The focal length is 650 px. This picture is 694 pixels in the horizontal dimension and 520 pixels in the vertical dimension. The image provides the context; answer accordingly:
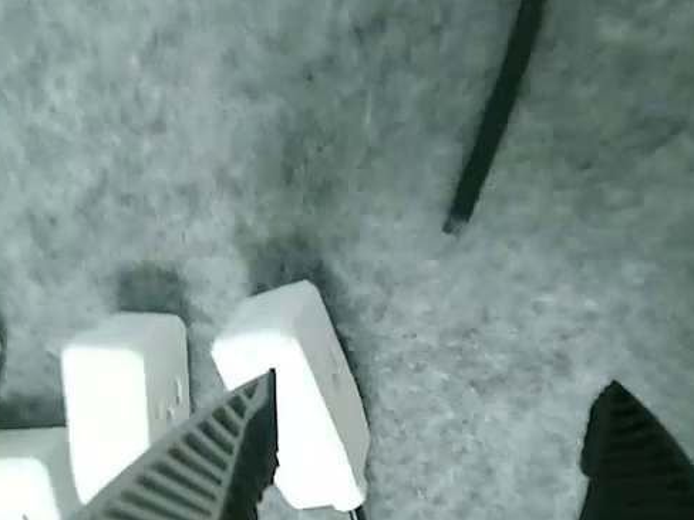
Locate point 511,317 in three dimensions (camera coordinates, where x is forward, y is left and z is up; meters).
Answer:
(0.165, -0.042, -0.015)

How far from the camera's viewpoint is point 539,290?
162 mm

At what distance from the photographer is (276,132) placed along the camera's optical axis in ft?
0.519

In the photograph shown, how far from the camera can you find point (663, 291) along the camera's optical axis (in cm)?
16.0

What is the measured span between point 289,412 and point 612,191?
0.302ft

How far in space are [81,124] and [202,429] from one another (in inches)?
3.76

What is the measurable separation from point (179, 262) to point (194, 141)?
0.103 feet

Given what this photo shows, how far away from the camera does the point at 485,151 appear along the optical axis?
0.502ft

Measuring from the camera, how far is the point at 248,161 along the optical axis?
160 millimetres

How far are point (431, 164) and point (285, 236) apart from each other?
1.60 inches

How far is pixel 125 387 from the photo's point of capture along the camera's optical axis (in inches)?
6.09

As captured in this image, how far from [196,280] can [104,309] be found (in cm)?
2.7

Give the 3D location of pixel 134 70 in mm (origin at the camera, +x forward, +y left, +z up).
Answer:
(157, 51, 46)

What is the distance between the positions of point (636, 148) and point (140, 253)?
124mm

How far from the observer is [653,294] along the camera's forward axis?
16.0cm

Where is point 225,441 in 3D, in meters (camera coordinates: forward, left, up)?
(0.100, 0.019, -0.028)

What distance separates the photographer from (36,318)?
0.575 feet

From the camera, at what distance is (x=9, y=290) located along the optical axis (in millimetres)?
174
